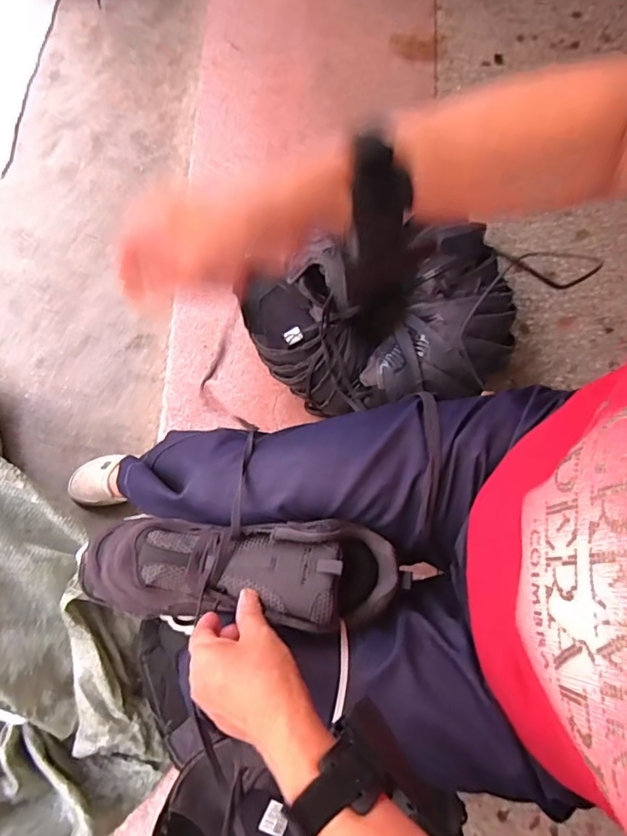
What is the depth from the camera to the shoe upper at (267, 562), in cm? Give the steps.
Edge pixels: (77, 575), (406, 584)
Actual span parallel to the image plane: about 29.3 cm
Span in the image = sqrt((406 - 77)^2 + (584 - 575)^2) = 329 px
Focal length: about 510 px
Depth = focal length * actual span / span in the image = 510 * 29.3 / 329 = 45.4 cm
